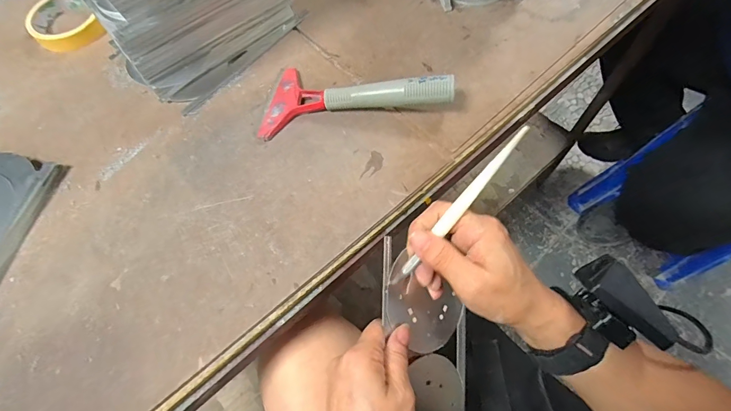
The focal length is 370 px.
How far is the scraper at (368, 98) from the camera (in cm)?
40.9
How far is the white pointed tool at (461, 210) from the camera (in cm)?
27.0
